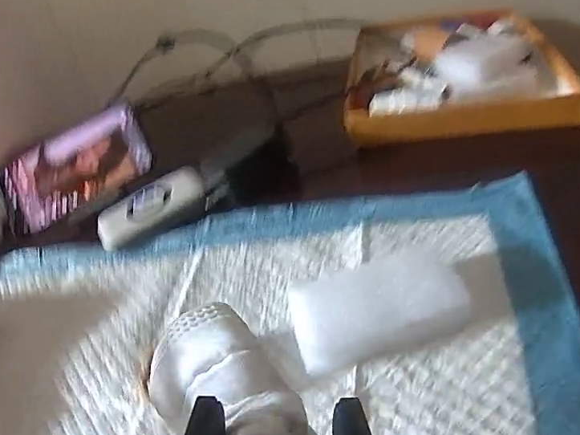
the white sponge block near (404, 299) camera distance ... 24.3 cm
